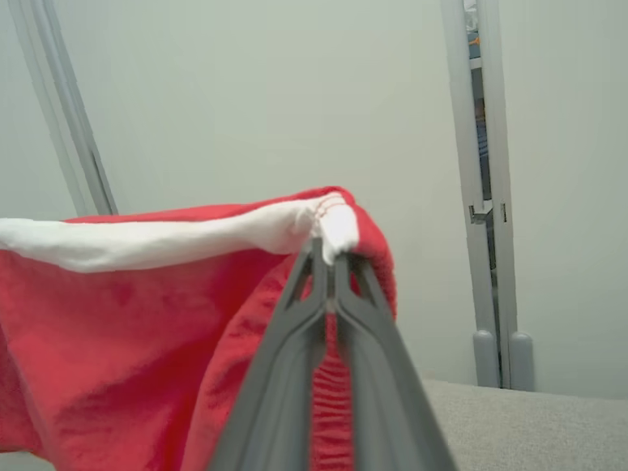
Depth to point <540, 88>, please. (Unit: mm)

Looks like 625 mm.

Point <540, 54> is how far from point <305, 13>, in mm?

Around 423 mm, point to point.

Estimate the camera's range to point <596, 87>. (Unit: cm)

59.1 cm from the camera.

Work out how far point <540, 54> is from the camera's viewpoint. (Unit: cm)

About 60.9 cm.

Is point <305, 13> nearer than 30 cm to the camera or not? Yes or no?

No.

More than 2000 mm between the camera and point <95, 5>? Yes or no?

No.

